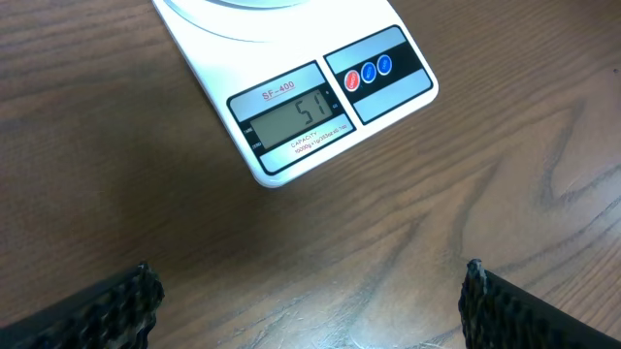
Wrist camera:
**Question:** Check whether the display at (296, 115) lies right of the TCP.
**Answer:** no

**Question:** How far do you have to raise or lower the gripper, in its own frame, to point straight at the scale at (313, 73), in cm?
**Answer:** up by 4.1 cm

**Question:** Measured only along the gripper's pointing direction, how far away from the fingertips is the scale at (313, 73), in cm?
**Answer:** approx. 14.8 cm

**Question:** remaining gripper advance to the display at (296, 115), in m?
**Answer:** approx. 0.127 m

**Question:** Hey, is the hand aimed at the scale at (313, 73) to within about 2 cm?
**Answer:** no

